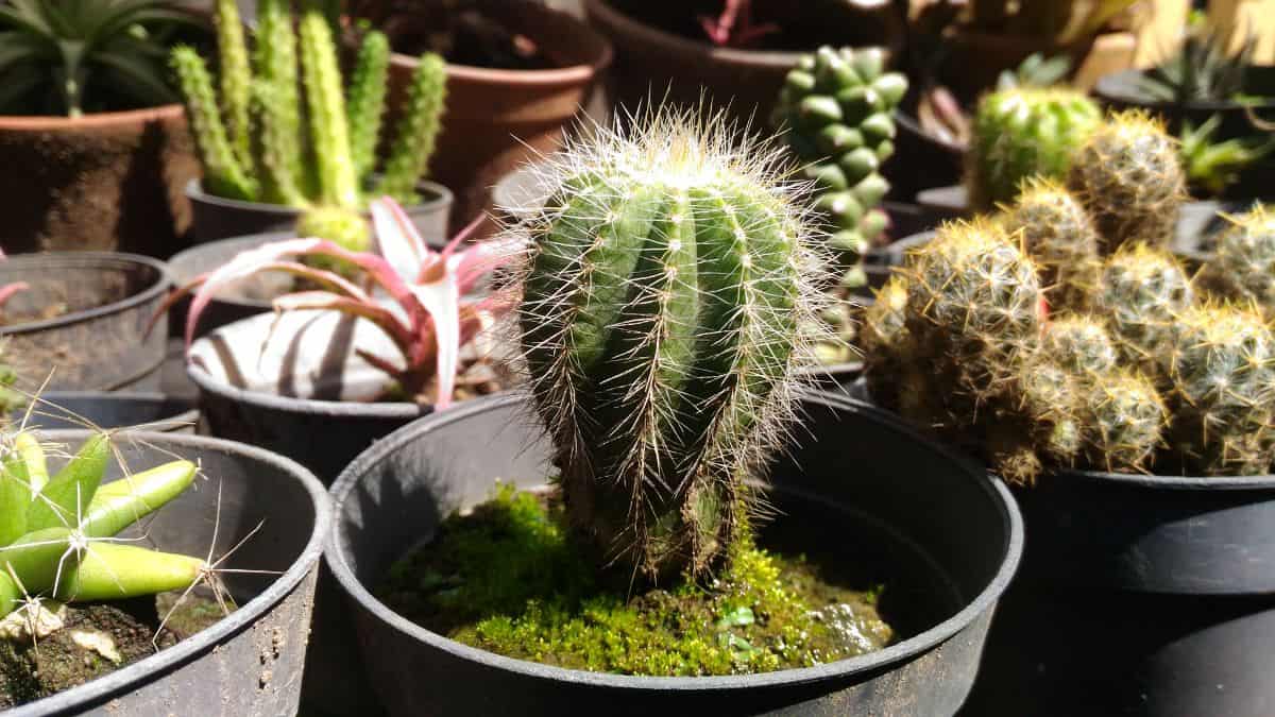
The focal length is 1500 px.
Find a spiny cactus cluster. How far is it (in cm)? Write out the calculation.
Pixel: (667, 334)
Edges: (651, 578), (678, 119)
Apparent size = sqrt((678 - 651)**2 + (578 - 119)**2) = 460 px
Actual size ~ 7.9 cm
Distance = focal length * actual size / apparent size = 1500 * 7.9 / 460 = 25.8 cm
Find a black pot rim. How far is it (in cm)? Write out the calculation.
Pixel: (681, 683)
Edges: (324, 560), (1002, 591)
Apparent size = sqrt((1002 - 324)**2 + (591 - 560)**2) = 679 px
Actual size ~ 11.1 cm
Distance = focal length * actual size / apparent size = 1500 * 11.1 / 679 = 24.5 cm
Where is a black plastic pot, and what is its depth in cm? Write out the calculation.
Pixel: (286, 218)
Edges: (191, 216), (448, 210)
Apparent size = sqrt((448 - 191)**2 + (216 - 210)**2) = 257 px
Actual size ~ 8.2 cm
Distance = focal length * actual size / apparent size = 1500 * 8.2 / 257 = 47.9 cm
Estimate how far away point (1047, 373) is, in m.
0.303
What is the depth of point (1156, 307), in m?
0.324
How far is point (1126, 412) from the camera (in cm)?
30.3
